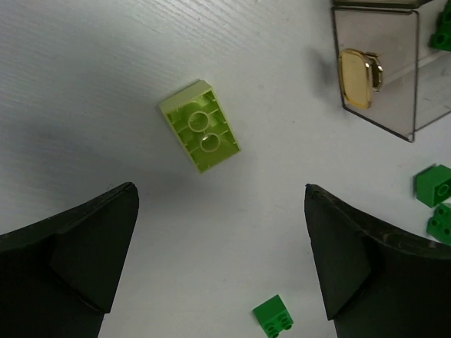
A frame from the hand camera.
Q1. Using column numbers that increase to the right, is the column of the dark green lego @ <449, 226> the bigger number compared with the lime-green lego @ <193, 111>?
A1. yes

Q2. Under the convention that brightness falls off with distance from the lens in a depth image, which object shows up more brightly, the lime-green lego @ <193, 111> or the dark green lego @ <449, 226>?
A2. the lime-green lego

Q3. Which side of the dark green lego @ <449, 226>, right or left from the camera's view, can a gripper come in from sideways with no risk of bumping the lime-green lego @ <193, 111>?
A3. right

